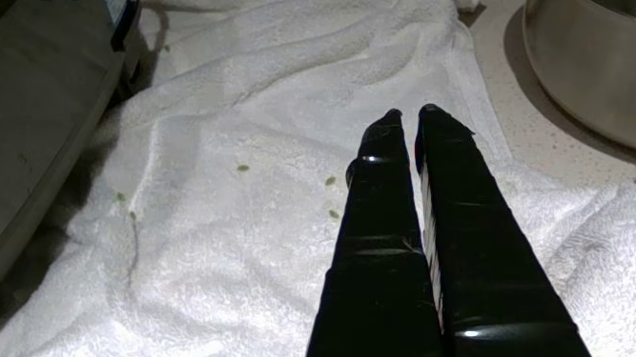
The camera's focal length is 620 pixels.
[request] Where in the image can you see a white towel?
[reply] (293,48)
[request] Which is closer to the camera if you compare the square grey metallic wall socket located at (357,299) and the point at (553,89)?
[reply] square grey metallic wall socket not found
